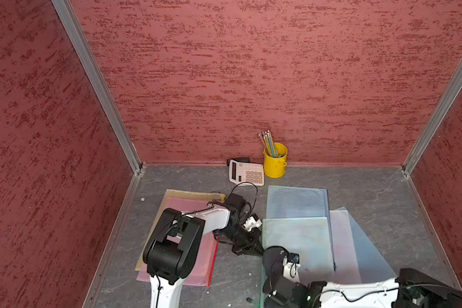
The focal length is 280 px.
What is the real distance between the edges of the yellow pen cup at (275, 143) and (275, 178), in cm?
14.8
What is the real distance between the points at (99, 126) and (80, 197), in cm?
27.0
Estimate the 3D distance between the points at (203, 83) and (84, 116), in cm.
39.3
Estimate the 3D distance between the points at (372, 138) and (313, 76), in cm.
38.1
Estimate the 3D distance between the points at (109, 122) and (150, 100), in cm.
18.4
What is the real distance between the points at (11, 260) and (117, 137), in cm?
60.0
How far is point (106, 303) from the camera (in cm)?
86.1
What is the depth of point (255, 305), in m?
0.861
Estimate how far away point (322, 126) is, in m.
1.096
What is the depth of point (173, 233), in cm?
62.8
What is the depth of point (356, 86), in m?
0.973
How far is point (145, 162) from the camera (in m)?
1.261
